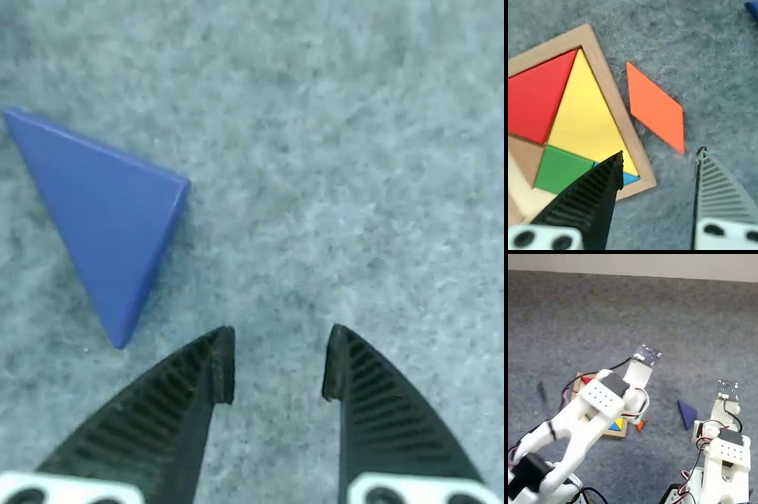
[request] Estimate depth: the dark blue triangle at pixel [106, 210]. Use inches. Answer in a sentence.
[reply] The depth is 4.5 inches.
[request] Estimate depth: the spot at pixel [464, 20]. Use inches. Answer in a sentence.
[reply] The depth is 4.6 inches.
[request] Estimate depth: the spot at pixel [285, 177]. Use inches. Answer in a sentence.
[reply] The depth is 4.8 inches.
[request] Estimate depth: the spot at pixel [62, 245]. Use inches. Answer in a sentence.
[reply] The depth is 4.9 inches.
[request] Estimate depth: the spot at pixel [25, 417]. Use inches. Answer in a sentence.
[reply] The depth is 5.1 inches.
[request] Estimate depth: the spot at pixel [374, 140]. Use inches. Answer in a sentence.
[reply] The depth is 4.7 inches.
